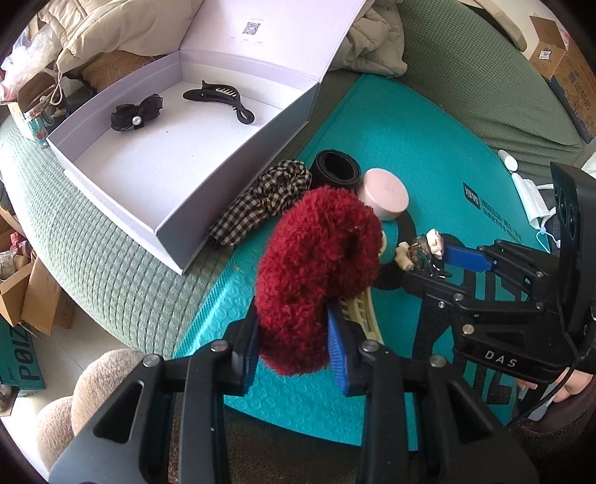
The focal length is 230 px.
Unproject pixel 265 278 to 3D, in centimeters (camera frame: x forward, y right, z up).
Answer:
(10.4, -1.4, -1.8)

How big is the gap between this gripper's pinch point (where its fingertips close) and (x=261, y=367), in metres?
0.053

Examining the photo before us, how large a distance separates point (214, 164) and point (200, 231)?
0.273 ft

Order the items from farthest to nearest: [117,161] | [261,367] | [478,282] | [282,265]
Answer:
[478,282] → [117,161] → [261,367] → [282,265]

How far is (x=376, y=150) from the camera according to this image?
25.7 cm

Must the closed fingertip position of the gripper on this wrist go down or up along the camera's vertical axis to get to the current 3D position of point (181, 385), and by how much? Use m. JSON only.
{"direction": "down", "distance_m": 0.018}

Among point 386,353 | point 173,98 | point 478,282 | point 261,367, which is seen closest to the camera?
point 386,353

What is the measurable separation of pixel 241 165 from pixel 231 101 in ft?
0.454

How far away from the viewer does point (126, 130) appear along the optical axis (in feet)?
0.660

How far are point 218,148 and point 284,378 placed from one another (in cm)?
21.2

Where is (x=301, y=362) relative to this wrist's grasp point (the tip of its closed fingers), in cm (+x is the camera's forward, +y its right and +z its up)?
(-2.6, 0.3, -2.7)

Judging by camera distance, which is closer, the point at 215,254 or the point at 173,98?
the point at 215,254

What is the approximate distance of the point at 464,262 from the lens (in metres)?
0.160

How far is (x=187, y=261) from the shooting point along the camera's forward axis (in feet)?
0.500

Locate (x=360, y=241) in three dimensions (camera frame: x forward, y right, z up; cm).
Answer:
(12.7, 3.8, -0.1)

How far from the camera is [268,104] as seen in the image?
0.257 meters

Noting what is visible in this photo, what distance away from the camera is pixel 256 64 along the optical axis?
0.217 meters

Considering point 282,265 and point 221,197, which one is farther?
point 221,197

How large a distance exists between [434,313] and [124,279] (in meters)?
0.268

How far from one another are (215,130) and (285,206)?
0.134 metres

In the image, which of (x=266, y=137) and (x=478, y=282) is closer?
(x=266, y=137)

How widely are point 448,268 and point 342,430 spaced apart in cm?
18.7

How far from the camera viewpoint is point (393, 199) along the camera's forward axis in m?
0.197

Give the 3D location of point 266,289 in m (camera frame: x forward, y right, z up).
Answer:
(0.102, -0.013, -0.022)

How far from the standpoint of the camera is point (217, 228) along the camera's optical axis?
6.07 inches

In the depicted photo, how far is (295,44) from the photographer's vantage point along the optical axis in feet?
0.630

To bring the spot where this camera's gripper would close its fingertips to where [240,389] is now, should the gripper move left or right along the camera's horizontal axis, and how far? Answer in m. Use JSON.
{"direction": "left", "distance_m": 0.018}
